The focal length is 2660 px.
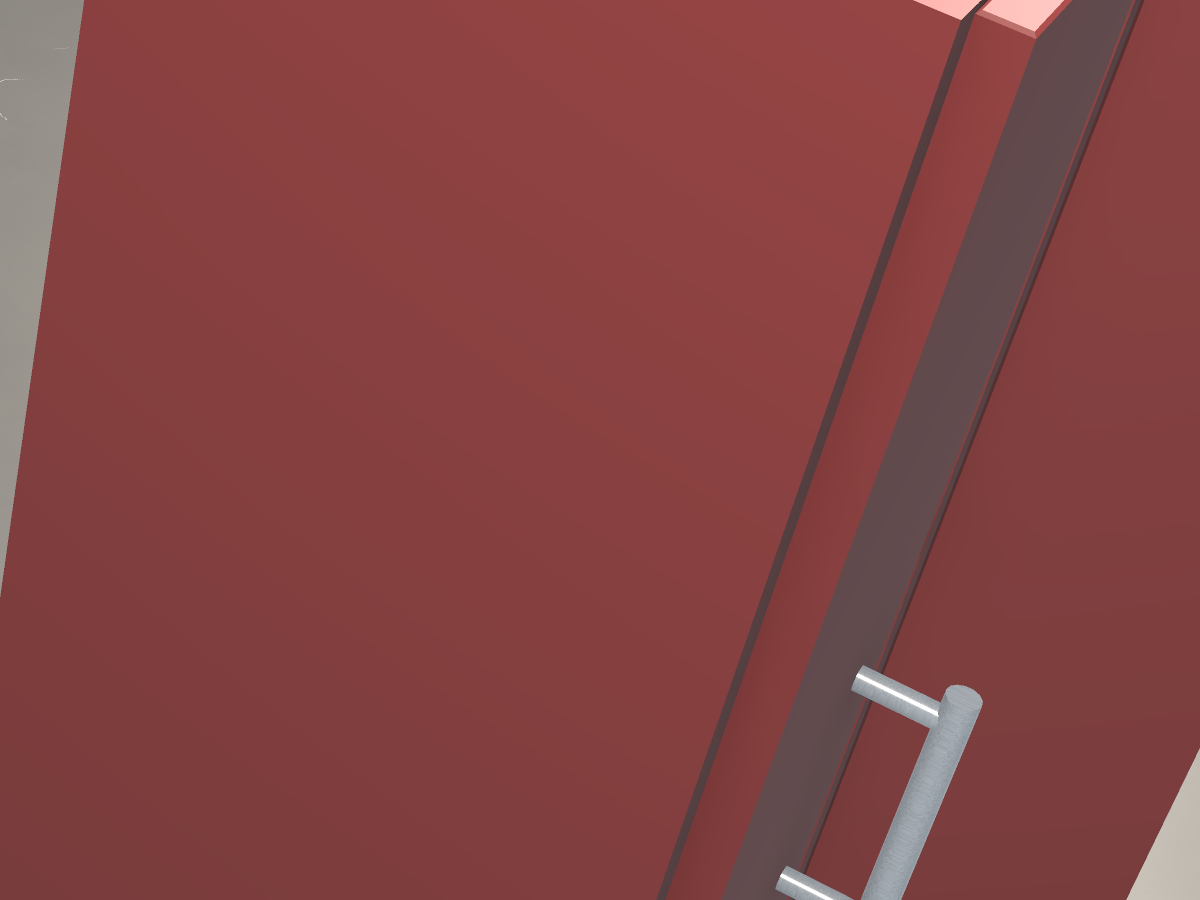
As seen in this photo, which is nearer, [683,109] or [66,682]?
[683,109]

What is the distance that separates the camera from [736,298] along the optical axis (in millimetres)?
602

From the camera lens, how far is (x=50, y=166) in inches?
58.88

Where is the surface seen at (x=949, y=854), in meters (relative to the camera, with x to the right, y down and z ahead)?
(0.130, 0.150, 0.988)

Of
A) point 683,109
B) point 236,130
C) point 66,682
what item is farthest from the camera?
point 66,682

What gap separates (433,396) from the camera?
0.651 m

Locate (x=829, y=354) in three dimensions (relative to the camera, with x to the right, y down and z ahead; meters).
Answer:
(0.052, -0.021, 0.599)

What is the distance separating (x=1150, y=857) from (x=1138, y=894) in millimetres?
29

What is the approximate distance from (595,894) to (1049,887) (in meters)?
0.343

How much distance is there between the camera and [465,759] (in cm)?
70.0

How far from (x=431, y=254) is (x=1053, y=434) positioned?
1.037 ft

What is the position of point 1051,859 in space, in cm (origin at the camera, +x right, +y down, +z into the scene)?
(16.8, 15.2, 98.8)

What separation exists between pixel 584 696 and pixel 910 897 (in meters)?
0.366

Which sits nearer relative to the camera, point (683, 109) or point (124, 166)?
point (683, 109)

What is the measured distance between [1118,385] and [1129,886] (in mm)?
224

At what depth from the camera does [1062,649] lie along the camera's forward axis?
3.059 ft

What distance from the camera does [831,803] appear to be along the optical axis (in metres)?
0.979

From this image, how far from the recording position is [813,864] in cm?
99.4

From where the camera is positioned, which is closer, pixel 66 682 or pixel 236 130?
pixel 236 130

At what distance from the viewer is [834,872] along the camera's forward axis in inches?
39.20

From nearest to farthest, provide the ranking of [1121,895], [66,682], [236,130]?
1. [236,130]
2. [66,682]
3. [1121,895]

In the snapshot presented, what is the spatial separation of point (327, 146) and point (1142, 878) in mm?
716

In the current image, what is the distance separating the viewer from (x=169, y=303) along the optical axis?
67.4 cm
